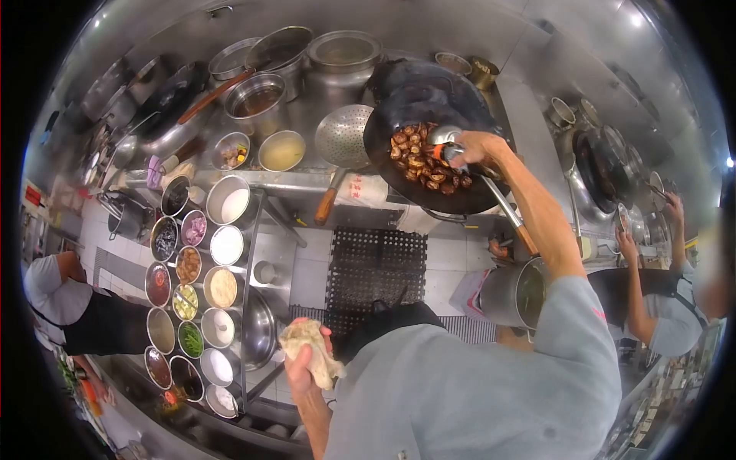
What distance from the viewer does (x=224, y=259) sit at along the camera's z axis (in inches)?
21.64

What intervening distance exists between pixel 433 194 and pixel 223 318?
73.2cm

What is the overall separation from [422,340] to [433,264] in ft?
3.571

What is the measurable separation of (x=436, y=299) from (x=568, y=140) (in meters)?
1.202

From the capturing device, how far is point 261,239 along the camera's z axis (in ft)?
4.305

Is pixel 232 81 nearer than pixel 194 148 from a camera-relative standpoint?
Yes

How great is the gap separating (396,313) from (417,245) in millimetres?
453

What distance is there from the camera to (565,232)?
28.2cm

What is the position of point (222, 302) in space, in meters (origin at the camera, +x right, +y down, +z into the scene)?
(-0.438, 0.215, 0.528)

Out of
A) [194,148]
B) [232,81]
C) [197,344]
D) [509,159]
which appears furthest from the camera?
[194,148]

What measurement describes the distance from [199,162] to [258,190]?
0.397 metres

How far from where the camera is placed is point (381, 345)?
43.8 centimetres

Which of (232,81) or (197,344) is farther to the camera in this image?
(232,81)

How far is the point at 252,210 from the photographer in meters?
0.681

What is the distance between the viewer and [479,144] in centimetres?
40.7

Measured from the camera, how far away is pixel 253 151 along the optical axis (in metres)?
0.796

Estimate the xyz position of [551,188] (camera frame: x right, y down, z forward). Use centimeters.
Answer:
(76.8, -16.7, 83.8)

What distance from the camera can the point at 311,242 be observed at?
142.6cm

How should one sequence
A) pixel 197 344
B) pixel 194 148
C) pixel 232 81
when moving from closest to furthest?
pixel 197 344
pixel 232 81
pixel 194 148

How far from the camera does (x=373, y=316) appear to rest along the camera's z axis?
4.372 ft

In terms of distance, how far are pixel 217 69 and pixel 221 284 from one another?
3.243ft

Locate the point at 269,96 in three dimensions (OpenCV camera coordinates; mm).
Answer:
(-403, -473, 705)
